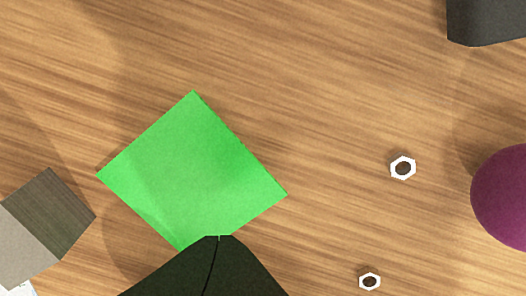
<question>How far forward is the tile at column 191, row 176, measured from the fingertips along where the gripper points?</question>
<answer>approximately 1.1 in</answer>
<question>How big is the gap between the gripper tips and the nut at column 371, row 281?</question>
<answer>approximately 3.2 in</answer>
<question>how much further does the gripper need to advance to be level with the block at column 39, row 227</question>
<answer>approximately 0.3 in</answer>
<question>Give me the fingertip distance to the nut at column 405, row 170.</question>
<answer>approximately 3.2 in</answer>
